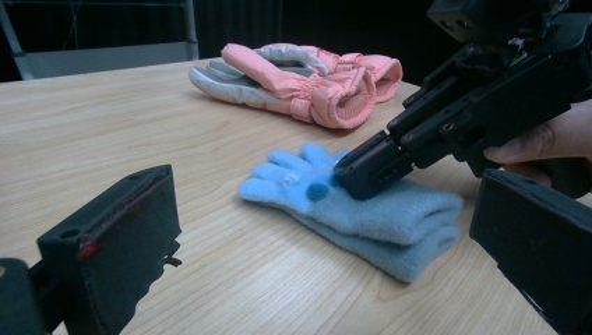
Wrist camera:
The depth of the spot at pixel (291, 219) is 19.5cm.
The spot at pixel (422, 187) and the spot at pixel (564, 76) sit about 8.3cm from each other.
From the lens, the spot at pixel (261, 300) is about 14.5cm away.
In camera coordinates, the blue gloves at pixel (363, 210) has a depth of 17.2cm.
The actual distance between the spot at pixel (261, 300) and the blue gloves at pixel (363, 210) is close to 7.3cm.
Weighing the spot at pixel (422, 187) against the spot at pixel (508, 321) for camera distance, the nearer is the spot at pixel (508, 321).
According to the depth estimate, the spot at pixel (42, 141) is 25.5cm from the camera.
